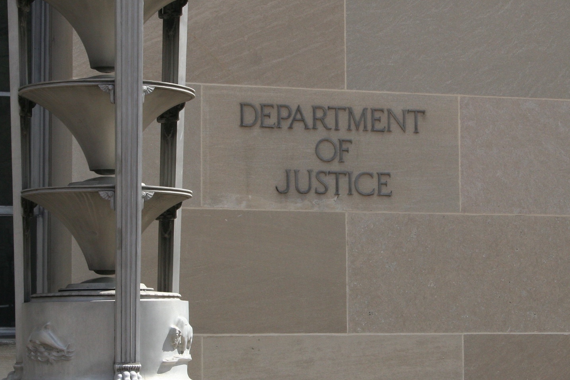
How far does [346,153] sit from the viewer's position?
333 inches

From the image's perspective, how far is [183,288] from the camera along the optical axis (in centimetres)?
807

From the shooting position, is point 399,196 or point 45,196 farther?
point 399,196

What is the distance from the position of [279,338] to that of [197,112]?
6.18 feet

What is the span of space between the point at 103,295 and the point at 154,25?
3681mm

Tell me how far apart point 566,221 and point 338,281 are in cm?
208

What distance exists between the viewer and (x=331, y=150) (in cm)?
843

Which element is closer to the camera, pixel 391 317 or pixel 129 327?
pixel 129 327

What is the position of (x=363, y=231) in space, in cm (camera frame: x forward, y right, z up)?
(843, 64, -33)

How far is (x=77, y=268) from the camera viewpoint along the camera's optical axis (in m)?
7.86

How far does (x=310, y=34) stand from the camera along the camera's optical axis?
8506mm

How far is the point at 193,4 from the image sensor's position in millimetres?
8314

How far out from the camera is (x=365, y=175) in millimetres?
8480

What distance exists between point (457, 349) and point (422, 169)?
149cm

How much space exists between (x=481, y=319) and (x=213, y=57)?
10.0 ft

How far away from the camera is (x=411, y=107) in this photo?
8.63 m

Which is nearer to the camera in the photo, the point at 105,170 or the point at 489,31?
the point at 105,170

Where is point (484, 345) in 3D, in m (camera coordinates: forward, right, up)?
(8.57, 1.64, -1.28)

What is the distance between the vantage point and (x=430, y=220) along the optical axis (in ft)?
28.1

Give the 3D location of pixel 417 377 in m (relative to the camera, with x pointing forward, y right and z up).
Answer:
(8.42, 1.07, -1.51)

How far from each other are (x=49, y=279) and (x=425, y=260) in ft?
9.79
